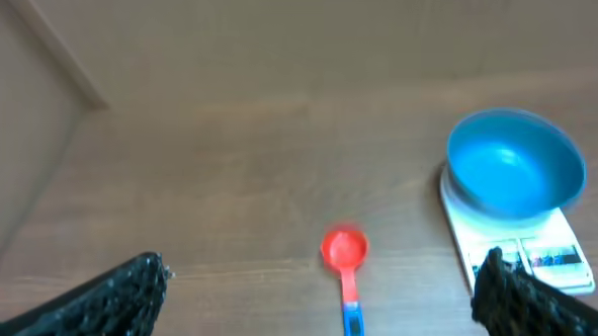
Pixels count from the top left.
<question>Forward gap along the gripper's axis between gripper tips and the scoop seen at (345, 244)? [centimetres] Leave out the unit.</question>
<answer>30.0</answer>
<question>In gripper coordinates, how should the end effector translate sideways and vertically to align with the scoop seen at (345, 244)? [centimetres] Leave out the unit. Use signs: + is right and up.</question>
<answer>[+3.0, -25.4]</answer>
